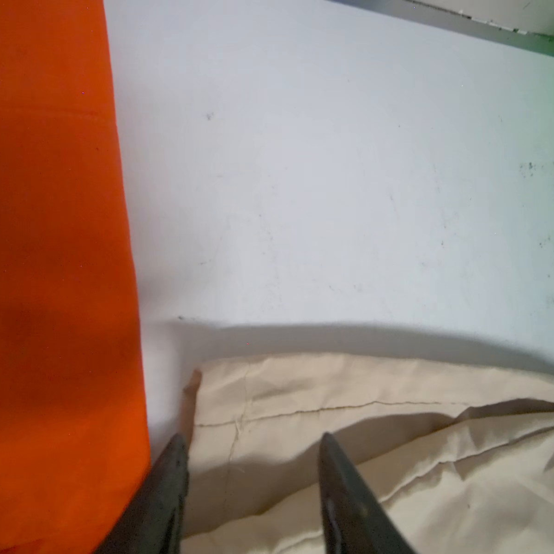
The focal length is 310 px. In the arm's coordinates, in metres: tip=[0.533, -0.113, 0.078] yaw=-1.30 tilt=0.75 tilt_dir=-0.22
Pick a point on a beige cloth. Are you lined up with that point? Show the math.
Beige cloth: pixel (503, 460)
Spot straight below the gripper: (198, 408)
Gap right in the image ≈ 0.196 m
Gap up in the image ≈ -0.044 m
Image right, in the arm's axes = (cos(yaw), sin(yaw)) = (cos(-1.30), sin(-1.30)) = (0.267, -0.964)
Image up, in the arm's axes = (-sin(yaw), cos(yaw)) = (0.964, 0.267)
Move = gap right × image right + gap up × image up = 0.196 × (0.267, -0.964) + (-0.044) × (0.964, 0.267) = (0.010, -0.201) m
Goal = tip + move = (0.533, -0.113) + (0.010, -0.201) = (0.543, -0.314) m
Length of the move = √(0.010² + (-0.201)²) = 0.201 m
Lined up (within 0.02 m)? 0.201 ≥ 0.02, so no
